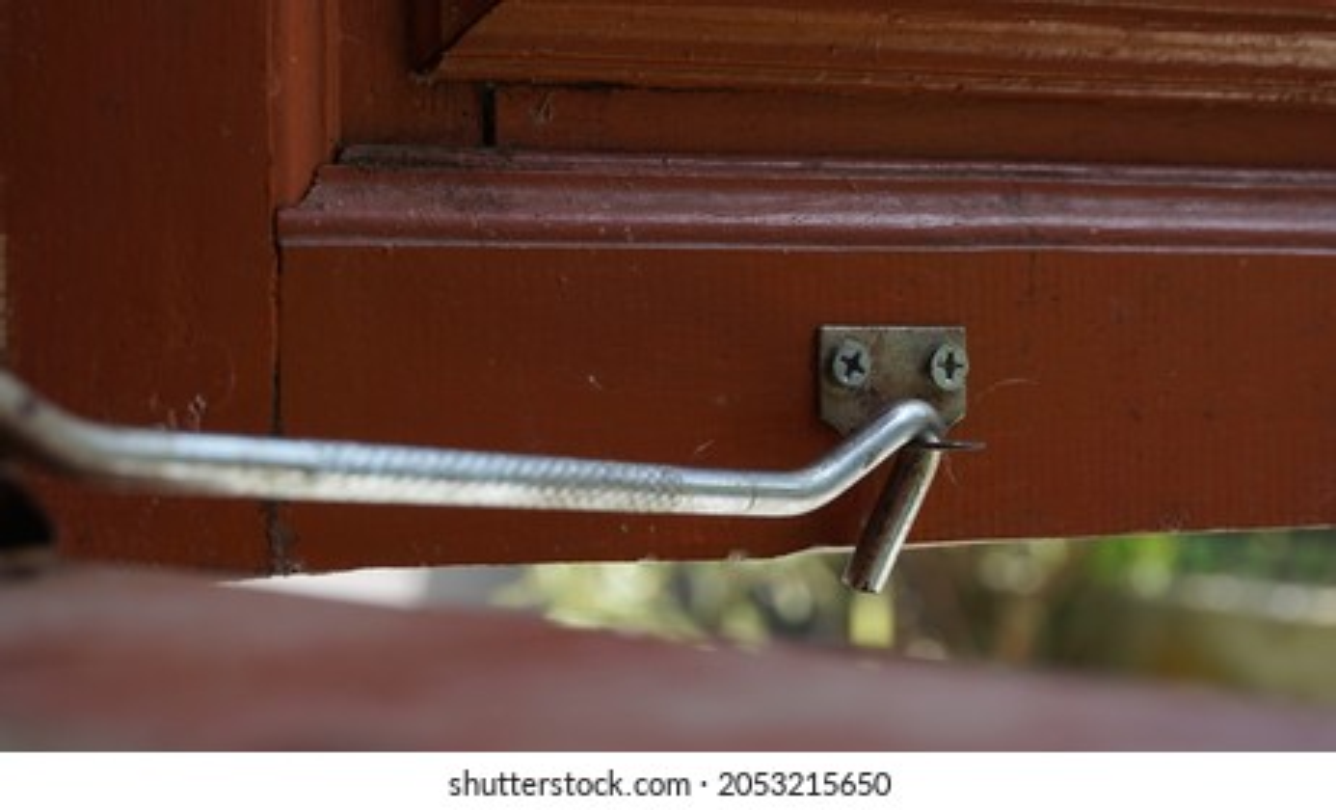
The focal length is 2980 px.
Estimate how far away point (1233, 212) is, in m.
0.64
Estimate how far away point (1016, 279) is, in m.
0.62
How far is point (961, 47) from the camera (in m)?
0.61
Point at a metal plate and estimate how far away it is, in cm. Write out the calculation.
Position in the image: (889, 371)
Edge pixels: (819, 377), (967, 365)
Size in pixels = sqrt((967 - 819)^2 + (377 - 365)^2) = 148 px
Real size ≈ 3.0 cm
Distance from the camera = focal length * real size / size in pixels = 2980 * 3.0 / 148 = 60.4 cm
